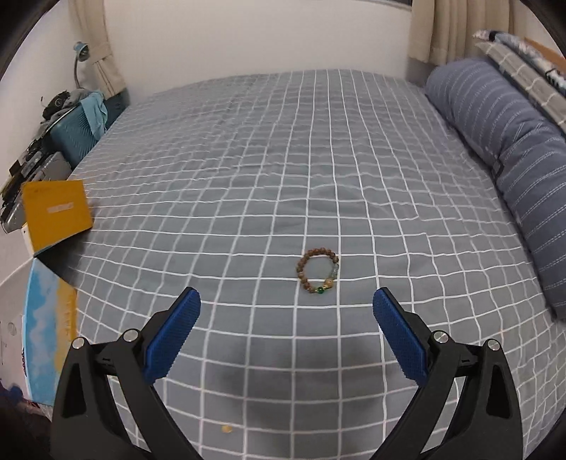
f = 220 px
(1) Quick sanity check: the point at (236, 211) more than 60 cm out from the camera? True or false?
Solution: false
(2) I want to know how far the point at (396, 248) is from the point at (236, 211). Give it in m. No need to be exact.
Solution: 0.26 m
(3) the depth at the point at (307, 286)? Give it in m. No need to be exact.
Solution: 0.26 m
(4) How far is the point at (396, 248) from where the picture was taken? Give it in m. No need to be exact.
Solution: 0.29 m
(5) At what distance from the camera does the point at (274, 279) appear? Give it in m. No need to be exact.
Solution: 0.27 m
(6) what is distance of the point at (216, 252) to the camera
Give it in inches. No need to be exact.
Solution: 12 in
